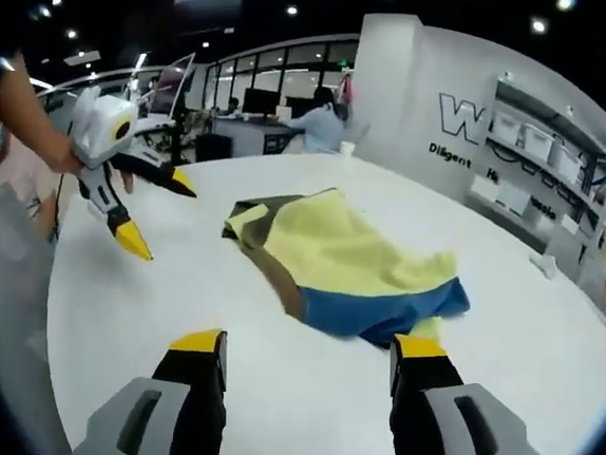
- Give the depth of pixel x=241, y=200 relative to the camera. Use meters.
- 0.436 m.
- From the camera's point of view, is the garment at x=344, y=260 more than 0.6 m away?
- No.
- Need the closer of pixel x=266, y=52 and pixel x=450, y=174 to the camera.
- Pixel x=450, y=174.
